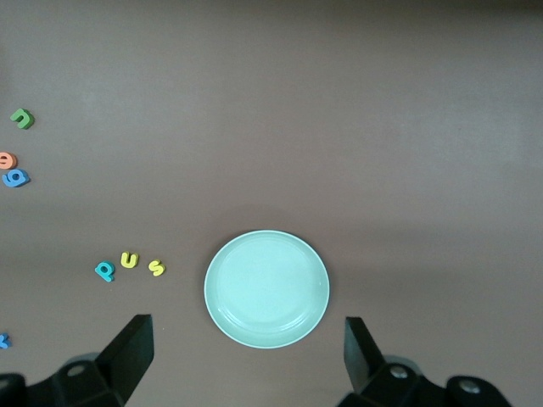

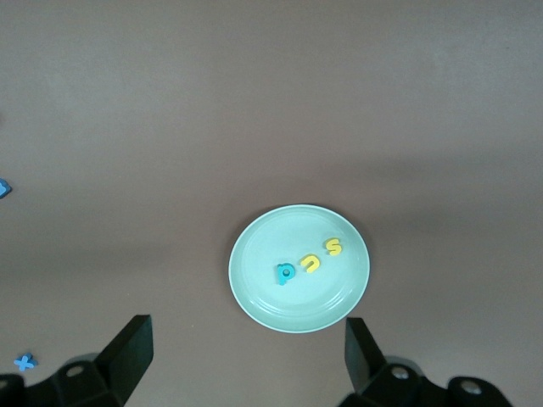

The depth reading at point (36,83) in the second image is 41.1 cm.
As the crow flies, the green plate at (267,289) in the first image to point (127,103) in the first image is 36.4 cm.
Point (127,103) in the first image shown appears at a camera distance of 49.7 cm.
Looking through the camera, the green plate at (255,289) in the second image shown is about 48.4 cm away.
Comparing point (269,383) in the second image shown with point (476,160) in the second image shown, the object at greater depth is point (269,383) in the second image shown.
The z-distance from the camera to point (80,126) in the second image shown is 42.6 cm.
